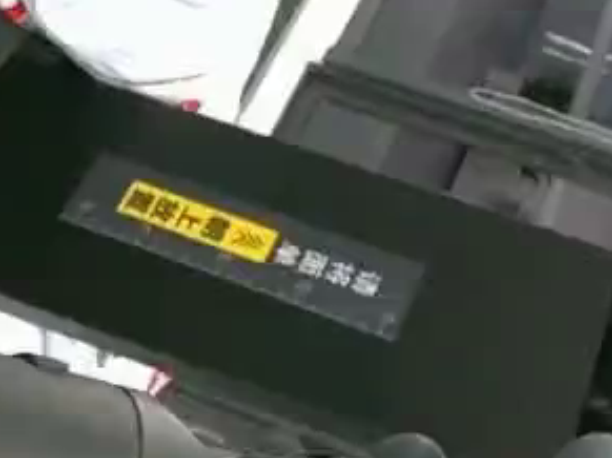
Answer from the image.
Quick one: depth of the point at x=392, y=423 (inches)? Approx. 16.2 in
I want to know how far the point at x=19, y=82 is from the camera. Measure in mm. Approx. 531 mm
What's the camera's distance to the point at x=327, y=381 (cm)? Approx. 42.6 cm
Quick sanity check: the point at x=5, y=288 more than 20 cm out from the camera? Yes
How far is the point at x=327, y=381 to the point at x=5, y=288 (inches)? Approx. 6.6 in
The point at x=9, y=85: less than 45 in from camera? Yes
